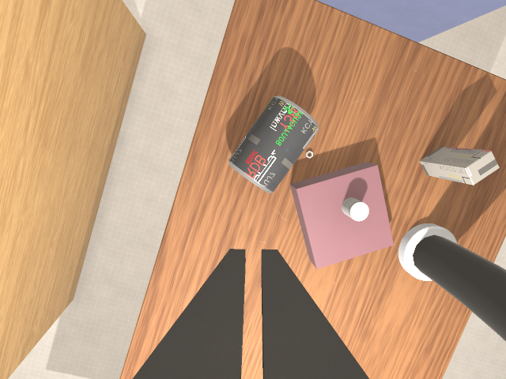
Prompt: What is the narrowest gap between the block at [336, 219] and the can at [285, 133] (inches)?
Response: 1

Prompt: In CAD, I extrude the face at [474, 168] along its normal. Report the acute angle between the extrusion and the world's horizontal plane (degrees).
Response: 89

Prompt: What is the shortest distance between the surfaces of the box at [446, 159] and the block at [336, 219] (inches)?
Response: 3

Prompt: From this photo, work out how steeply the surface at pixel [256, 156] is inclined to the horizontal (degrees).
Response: 23

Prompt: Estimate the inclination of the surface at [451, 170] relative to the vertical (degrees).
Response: 0

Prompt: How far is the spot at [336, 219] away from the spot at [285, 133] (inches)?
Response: 6

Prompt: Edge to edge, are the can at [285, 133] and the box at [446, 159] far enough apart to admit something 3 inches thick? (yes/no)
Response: yes

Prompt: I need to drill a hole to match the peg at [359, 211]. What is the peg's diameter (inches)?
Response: 1

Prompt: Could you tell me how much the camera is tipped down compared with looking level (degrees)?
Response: 78

